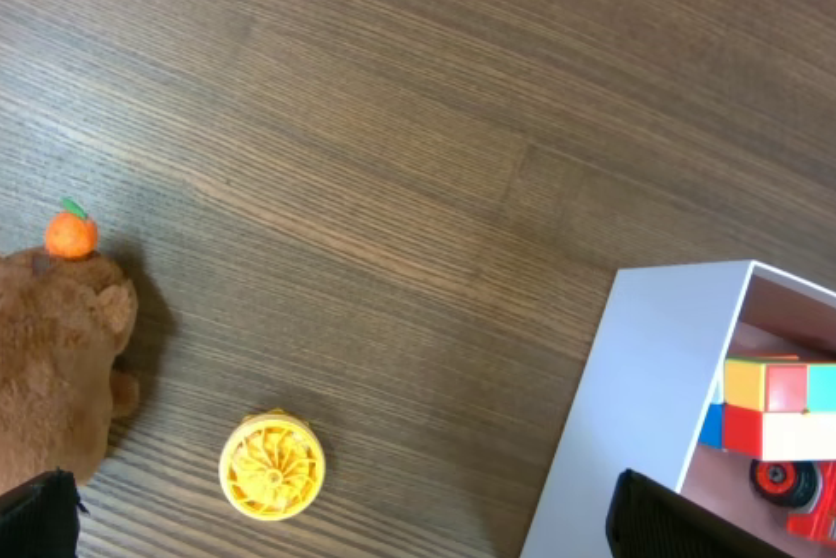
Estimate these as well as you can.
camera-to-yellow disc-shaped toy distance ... 27 cm
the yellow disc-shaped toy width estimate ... 5 cm
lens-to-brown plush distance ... 20 cm
